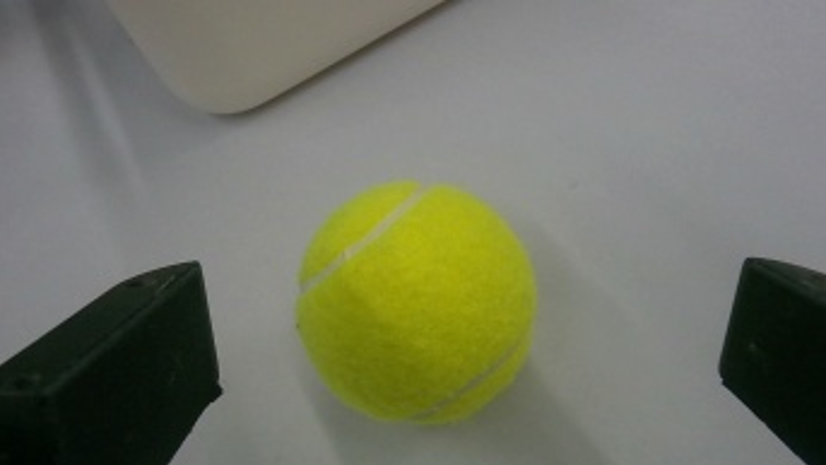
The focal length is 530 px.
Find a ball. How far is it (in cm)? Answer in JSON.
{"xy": [417, 290], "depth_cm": 11.9}
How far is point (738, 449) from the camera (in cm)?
14.9
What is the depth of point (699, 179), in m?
0.199
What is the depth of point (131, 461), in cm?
6.9
